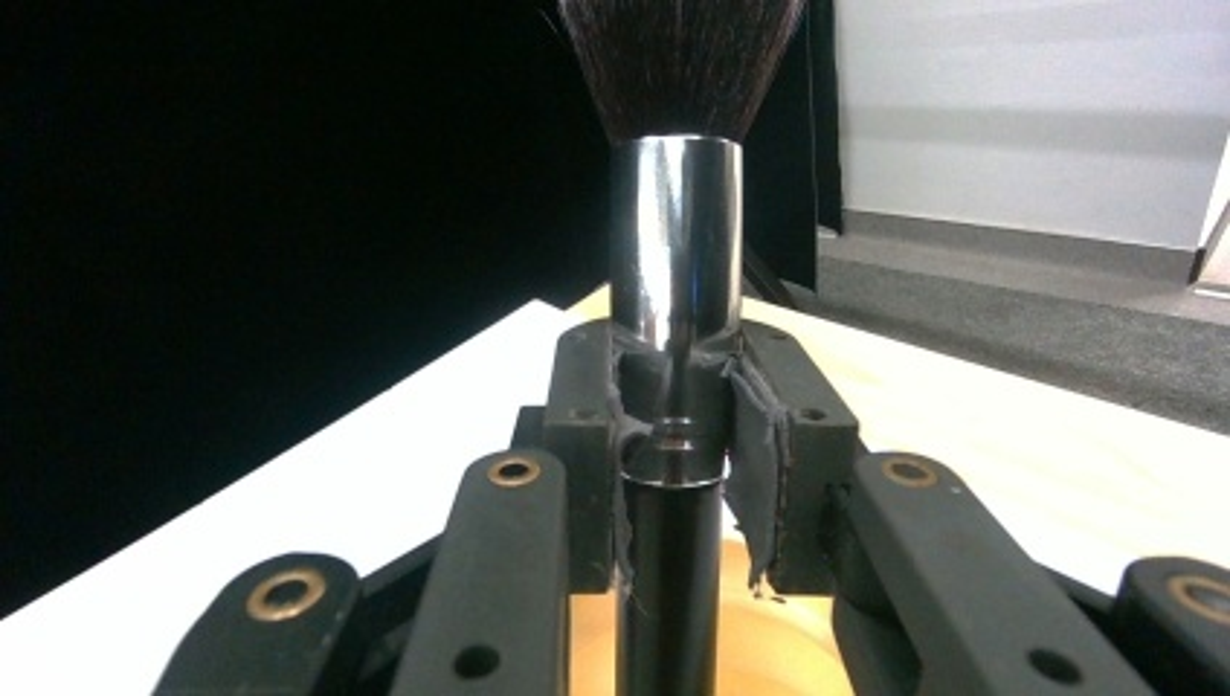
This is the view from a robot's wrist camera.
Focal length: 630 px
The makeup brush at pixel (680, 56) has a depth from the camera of eight centimetres.
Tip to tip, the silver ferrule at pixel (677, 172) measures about three centimetres.
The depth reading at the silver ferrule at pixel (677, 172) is nine centimetres.
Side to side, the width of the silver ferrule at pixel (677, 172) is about two centimetres.
